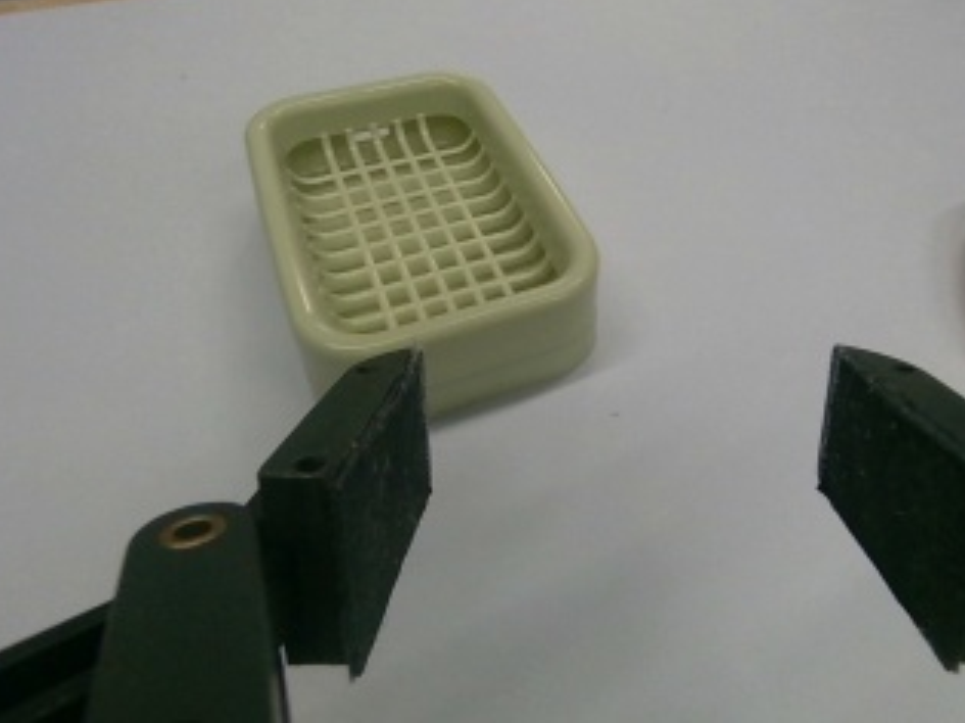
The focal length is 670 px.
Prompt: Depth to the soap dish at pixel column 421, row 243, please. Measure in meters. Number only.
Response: 0.207

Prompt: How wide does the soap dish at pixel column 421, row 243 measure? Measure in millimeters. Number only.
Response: 84

